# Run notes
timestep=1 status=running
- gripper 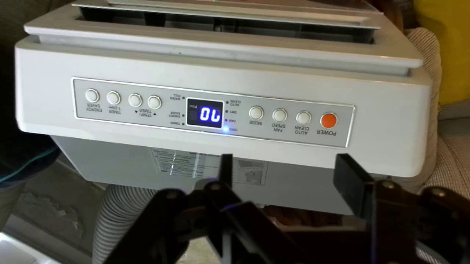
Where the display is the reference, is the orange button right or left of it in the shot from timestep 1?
Right
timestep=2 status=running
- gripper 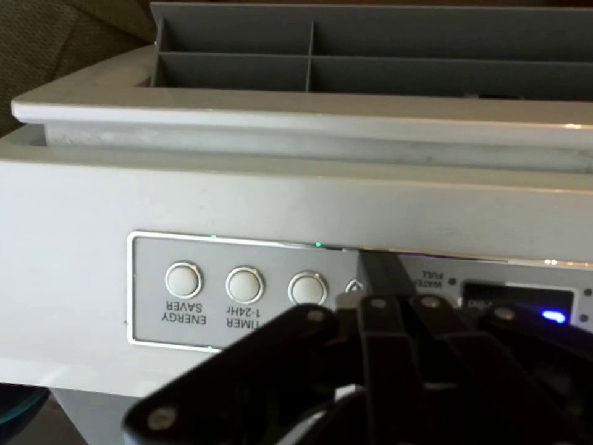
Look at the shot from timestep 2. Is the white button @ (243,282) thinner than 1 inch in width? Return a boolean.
True
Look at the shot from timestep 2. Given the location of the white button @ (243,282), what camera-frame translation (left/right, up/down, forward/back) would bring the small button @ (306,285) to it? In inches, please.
1.0 inches left; 0.0 inches up; 0.1 inches forward
